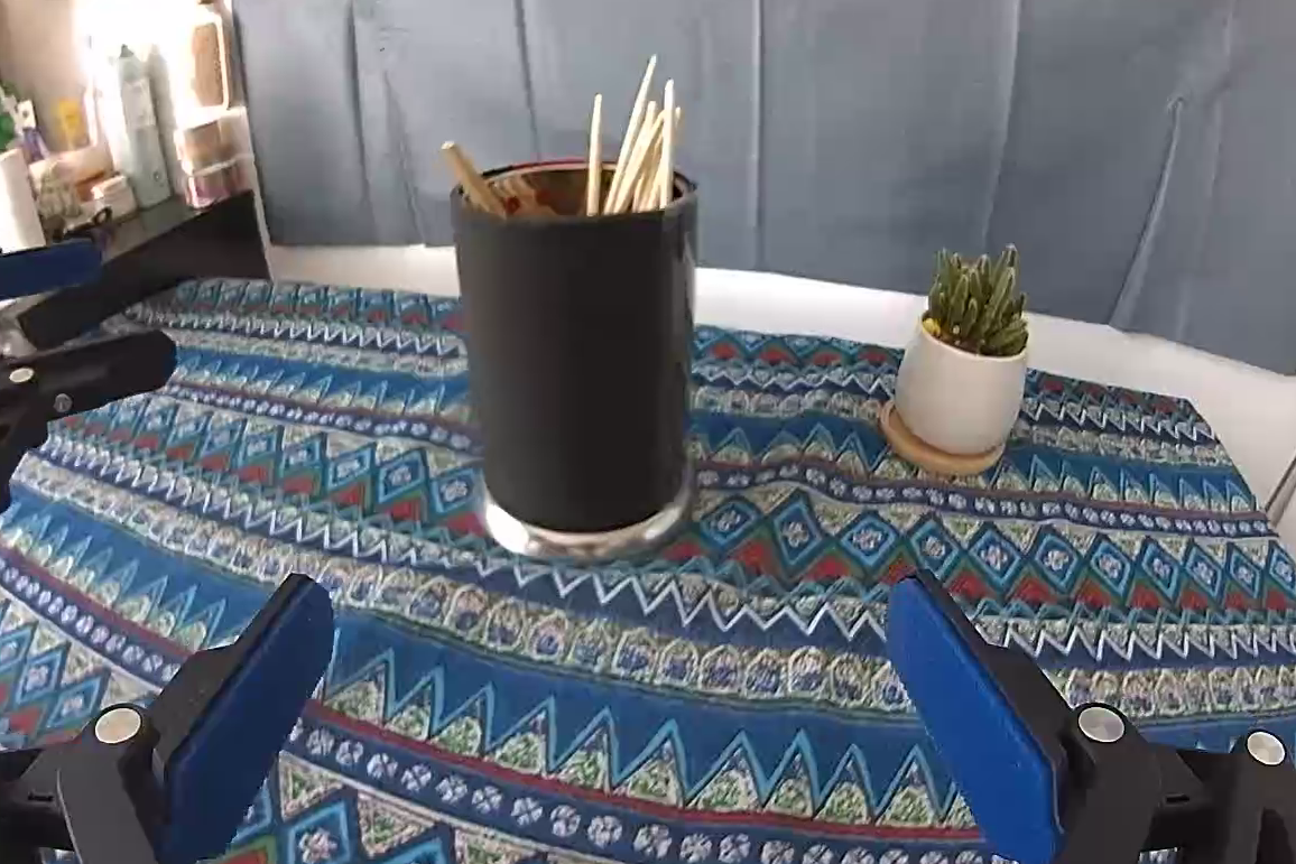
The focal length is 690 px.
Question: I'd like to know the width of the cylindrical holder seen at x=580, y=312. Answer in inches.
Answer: Probably around 3.8 in.

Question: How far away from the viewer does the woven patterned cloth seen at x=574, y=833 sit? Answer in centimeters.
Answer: The camera is 20.3 cm from the woven patterned cloth seen at x=574, y=833.

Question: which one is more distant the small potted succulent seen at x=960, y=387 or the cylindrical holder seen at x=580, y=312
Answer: The farther one is the small potted succulent.

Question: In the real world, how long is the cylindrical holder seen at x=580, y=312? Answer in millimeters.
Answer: 192 mm, roughly.

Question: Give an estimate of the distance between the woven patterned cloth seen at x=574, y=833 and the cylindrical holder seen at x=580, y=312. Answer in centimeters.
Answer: I'd say 19.4 cm.

